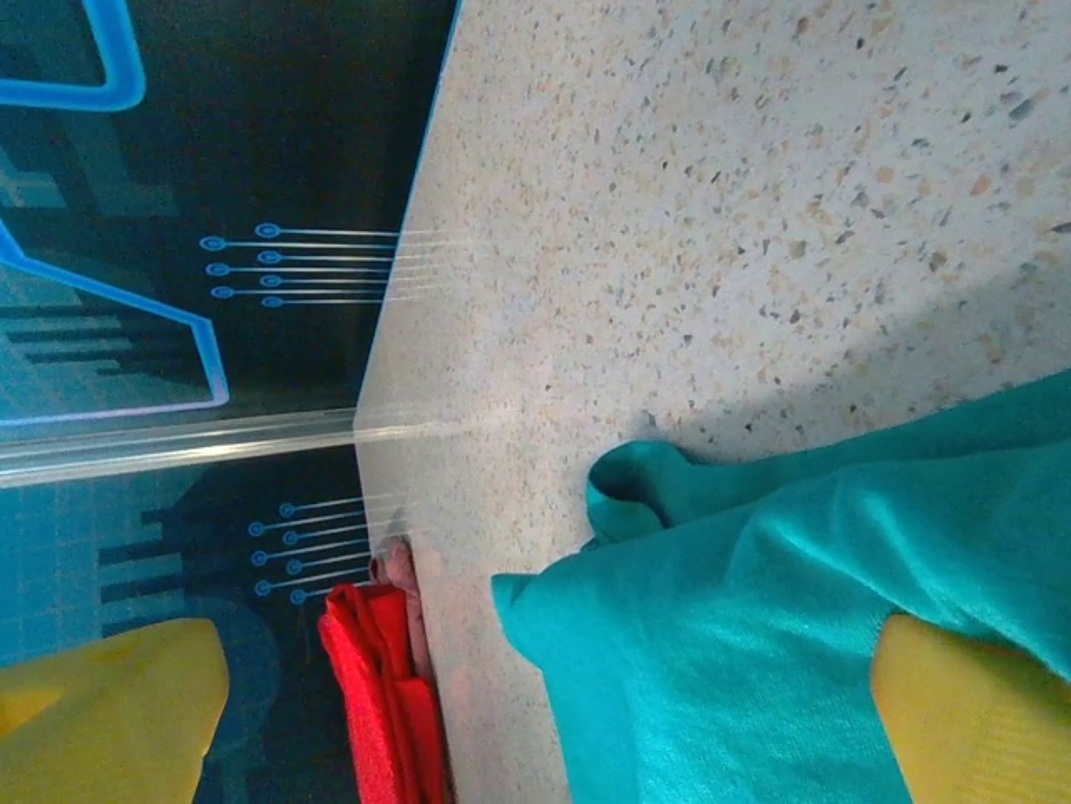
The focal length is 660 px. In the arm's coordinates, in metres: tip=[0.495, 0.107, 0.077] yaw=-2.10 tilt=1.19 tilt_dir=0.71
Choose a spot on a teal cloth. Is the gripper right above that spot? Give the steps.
Teal cloth: at (700, 644)
Where the gripper would land: (780, 598)
Offset right in the image ≈ -0.019 m
Offset up in the image ≈ -0.017 m
Image right, in the arm's axes = (cos(yaw), sin(yaw)) = (cos(-2.10), sin(-2.10)) = (-0.505, -0.863)
Image up, in the arm's axes = (-sin(yaw), cos(yaw)) = (0.863, -0.505)
Move = offset right * image right + offset up * image up = -0.019 * (-0.505, -0.863) + (-0.017) * (0.863, -0.505) = (-0.005, 0.025) m
New position = tip + move = (0.495, 0.107) + (-0.005, 0.025) = (0.490, 0.132) m
Distance to move = sqrt((-0.005)^2 + 0.025^2) = 0.025 m
Lined up (within 0.02 m)? 0.025 >= 0.02, so no
